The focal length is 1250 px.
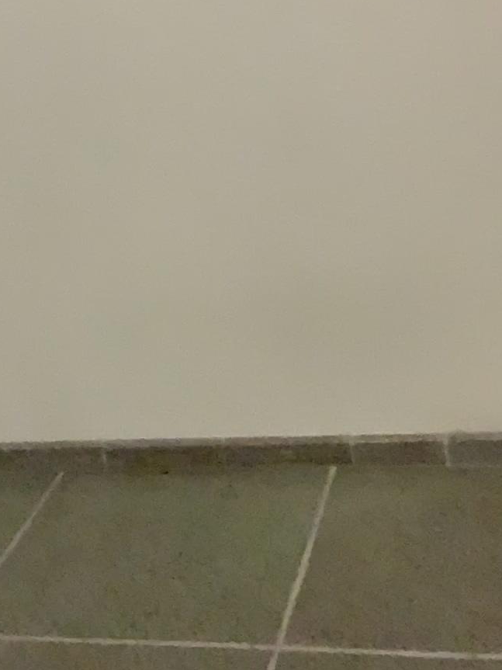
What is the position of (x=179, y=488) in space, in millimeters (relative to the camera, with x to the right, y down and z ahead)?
(-164, 347, 2886)

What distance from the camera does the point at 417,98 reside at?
2.50 metres

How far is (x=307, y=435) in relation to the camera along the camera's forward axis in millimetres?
2893

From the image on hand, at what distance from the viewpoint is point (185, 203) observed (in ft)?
8.95

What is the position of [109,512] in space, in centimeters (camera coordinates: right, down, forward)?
(-32, 39, 284)

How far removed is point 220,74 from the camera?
2.58 m

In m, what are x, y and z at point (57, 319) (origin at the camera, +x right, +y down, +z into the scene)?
(-0.46, -0.04, 2.93)

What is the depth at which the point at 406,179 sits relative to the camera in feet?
8.47

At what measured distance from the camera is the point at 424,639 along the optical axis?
2.29 meters

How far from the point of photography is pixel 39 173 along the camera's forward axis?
2785mm

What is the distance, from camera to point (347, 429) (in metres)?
2.87

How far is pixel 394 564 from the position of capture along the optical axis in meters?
2.49
